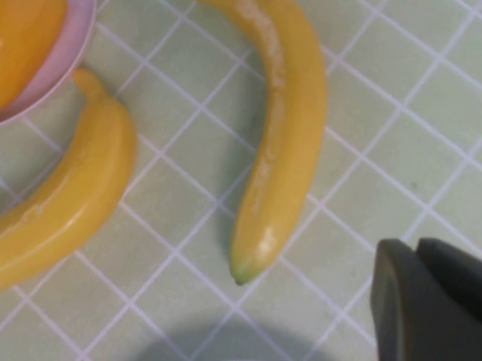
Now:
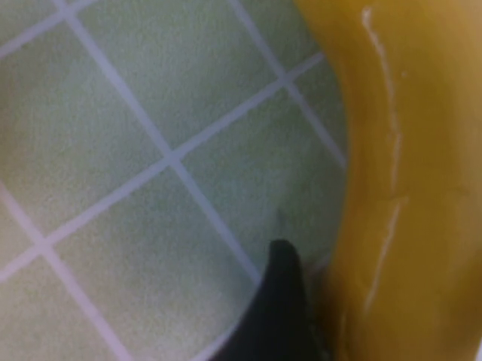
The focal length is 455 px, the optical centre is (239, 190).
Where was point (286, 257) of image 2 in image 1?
on the gripper
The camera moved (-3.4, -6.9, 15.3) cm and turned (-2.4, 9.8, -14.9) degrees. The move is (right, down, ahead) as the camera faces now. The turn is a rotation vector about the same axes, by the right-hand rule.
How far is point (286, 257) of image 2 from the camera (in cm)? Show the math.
Same point in image 1: it moves with the camera, so can't triangulate
Depth by eye ≈ 10.6 cm
